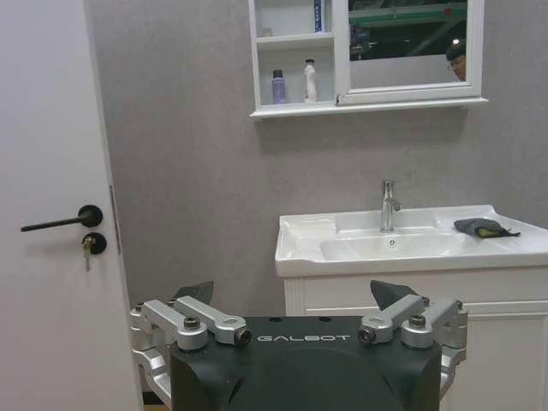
Quick check: how far is the surface at 405,122 from the surface at 420,147? In cm, please. Roughly is fine.
about 11cm
The towel — depth? In cm, please. Roughly is fine.
about 107cm
Which of the surface at 244,287 and the surface at 39,322 is at the greater distance from the camera?
the surface at 244,287
